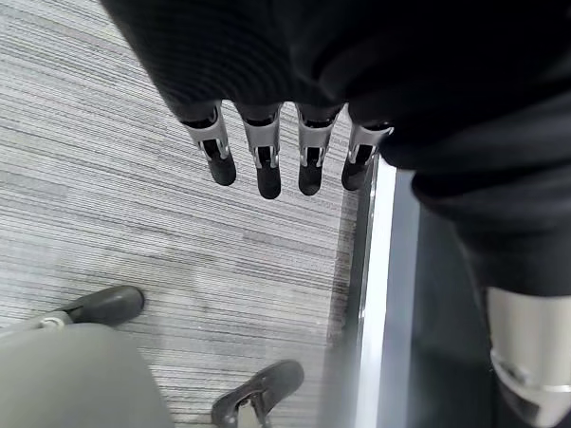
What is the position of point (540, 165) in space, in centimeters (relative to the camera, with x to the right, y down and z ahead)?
(4.5, -0.9, 5.3)

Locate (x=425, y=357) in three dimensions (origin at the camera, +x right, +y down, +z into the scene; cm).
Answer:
(23.2, 23.8, 48.2)

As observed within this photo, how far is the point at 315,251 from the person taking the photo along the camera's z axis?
1.973ft

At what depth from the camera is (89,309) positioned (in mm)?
432

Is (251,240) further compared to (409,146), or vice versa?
(251,240)

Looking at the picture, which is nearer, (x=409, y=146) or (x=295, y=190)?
(x=409, y=146)

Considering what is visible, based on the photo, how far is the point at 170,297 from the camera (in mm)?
502

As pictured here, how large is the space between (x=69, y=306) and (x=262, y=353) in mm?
317

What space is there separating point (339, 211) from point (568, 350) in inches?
22.44

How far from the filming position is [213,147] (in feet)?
0.460

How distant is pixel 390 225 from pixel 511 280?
0.465 meters

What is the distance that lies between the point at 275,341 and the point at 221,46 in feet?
1.799

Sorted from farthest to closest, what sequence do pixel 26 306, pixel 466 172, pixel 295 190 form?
pixel 295 190, pixel 26 306, pixel 466 172

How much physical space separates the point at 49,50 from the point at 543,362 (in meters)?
0.696

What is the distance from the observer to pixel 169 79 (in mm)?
79

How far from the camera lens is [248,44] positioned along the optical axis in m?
0.066

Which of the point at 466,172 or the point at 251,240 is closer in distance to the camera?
the point at 466,172

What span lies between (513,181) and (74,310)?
0.532 meters

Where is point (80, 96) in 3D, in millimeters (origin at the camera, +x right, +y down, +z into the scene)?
(-342, -195, 507)

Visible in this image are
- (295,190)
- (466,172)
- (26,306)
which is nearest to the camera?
(466,172)

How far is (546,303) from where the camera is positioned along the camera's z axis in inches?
2.54

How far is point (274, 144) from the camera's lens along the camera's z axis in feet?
0.495

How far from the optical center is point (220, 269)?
0.535 m
